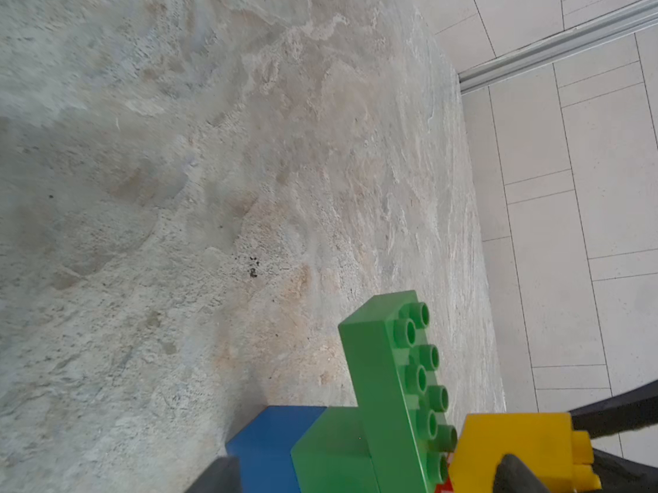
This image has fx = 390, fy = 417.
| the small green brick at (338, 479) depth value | 5.8 inches. |
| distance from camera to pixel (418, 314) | 5.4 inches. |
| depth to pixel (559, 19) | 25.2 inches. |
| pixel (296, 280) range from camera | 9.2 inches. |
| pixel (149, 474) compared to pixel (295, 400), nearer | Pixel (149, 474). |
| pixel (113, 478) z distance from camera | 5.5 inches. |
